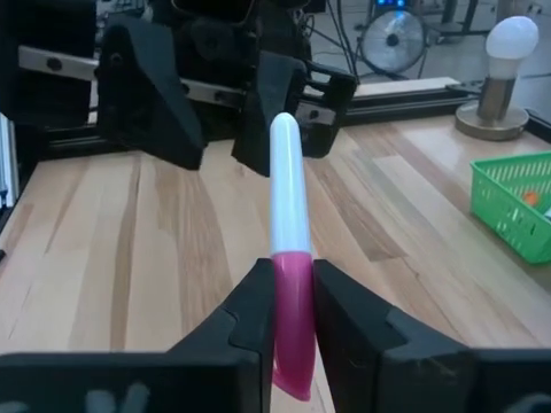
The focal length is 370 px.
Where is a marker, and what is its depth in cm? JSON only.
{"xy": [284, 196], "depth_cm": 11.6}
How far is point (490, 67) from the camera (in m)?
0.520
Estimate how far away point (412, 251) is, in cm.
36.3
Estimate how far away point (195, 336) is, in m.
0.064
